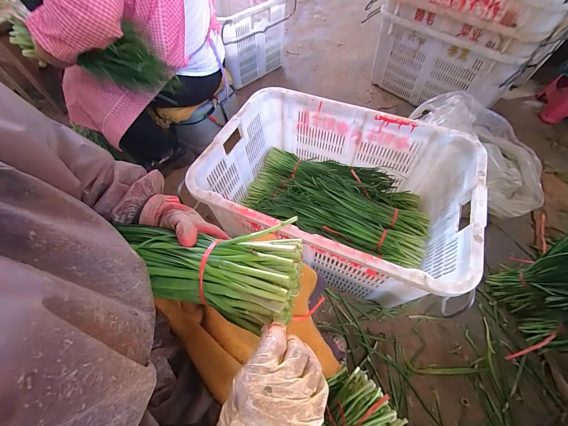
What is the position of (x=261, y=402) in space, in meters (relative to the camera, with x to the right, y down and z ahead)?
(-0.017, 0.145, 0.189)

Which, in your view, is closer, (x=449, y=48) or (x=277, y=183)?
(x=277, y=183)

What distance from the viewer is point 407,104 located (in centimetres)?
137.7

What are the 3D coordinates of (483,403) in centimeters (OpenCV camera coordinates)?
(53.9, 51.5, 66.7)

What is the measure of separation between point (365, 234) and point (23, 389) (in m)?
0.714

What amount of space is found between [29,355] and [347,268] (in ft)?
1.927

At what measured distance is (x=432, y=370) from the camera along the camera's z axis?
709 mm

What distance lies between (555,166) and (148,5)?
1.715m

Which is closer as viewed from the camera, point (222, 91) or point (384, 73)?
point (222, 91)

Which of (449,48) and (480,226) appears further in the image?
(449,48)

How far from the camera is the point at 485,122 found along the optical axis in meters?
1.005

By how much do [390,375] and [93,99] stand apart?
4.603ft

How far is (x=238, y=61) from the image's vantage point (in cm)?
141.7

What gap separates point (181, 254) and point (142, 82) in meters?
0.717

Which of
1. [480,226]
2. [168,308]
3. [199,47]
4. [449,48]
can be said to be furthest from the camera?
[449,48]

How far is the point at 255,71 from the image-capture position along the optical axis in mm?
1524

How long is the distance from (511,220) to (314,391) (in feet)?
3.866

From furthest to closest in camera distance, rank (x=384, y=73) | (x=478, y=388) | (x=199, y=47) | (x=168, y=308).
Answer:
1. (x=384, y=73)
2. (x=199, y=47)
3. (x=478, y=388)
4. (x=168, y=308)

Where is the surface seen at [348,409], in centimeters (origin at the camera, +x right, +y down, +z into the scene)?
(13.5, 40.9, 51.4)

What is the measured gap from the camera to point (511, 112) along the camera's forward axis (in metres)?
1.314

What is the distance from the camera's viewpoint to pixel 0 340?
4.17 inches

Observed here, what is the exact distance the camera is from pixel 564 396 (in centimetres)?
67.1

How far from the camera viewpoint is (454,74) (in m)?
1.112
